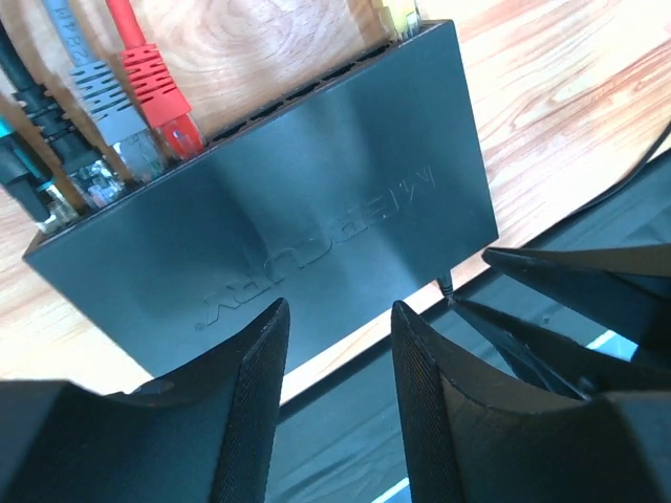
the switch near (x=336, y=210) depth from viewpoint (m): 0.154
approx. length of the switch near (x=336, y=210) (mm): 157
